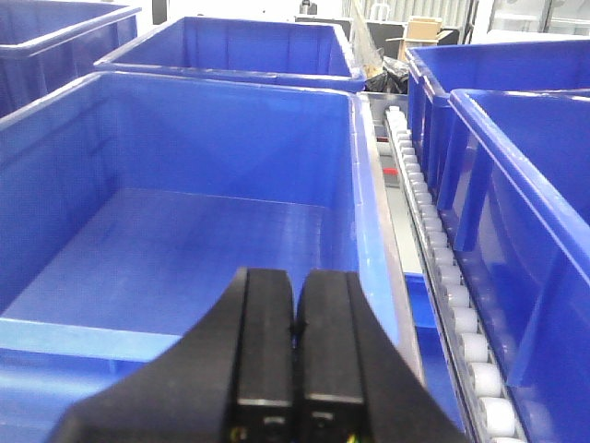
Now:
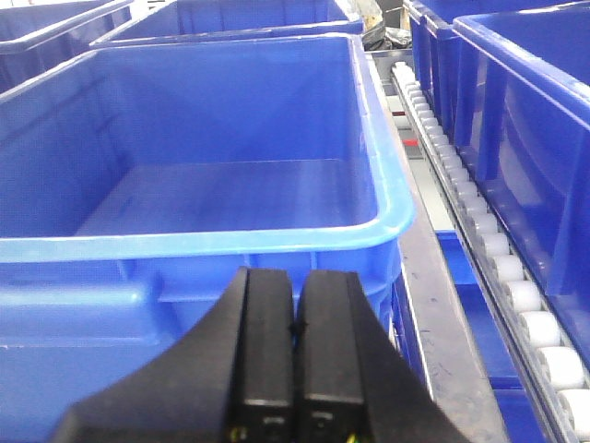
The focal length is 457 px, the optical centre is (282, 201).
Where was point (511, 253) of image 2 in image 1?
[478, 331]
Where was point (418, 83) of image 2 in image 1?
[409, 132]
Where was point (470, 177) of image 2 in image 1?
[448, 243]
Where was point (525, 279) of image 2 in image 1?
[488, 361]
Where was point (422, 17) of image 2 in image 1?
[421, 78]
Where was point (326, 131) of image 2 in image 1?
[317, 179]
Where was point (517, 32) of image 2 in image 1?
[509, 112]
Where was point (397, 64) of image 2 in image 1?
[391, 108]
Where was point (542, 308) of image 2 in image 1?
[501, 395]
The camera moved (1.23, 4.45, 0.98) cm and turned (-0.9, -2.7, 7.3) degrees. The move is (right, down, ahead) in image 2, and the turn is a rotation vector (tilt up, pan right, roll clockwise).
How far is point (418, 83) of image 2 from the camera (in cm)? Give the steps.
Match in image 1: (409, 132)
Lens distortion: small
With the camera's turn undone = (409, 132) rotated by (0.9, 2.7, -7.3) degrees = (422, 106)
Disparity in y = 106 - 83 = 23 px
Pixels from centre = 106 - 201 = -95 px
Depth = (focal length * move down - pixels from centre * move ahead) / disparity = (457 * 4.45 - (-95) * 0.98) / 23 = (2033.65 - (-93.1)) / 23 = 2126.75 / 23 = 92.5 cm
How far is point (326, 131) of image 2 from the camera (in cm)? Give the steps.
Match in image 1: (317, 179)
Lens distortion: small
With the camera's turn undone = (317, 179) rotated by (0.9, 2.7, -7.3) degrees = (335, 166)
Disparity in y = 166 - 131 = 35 px
Pixels from centre = 166 - 201 = -35 px
Depth = (focal length * move down - pixels from centre * move ahead) / disparity = (457 * 4.45 - (-35) * 0.98) / 35 = (2033.65 - (-34.3)) / 35 = 2067.95 / 35 = 59.1 cm
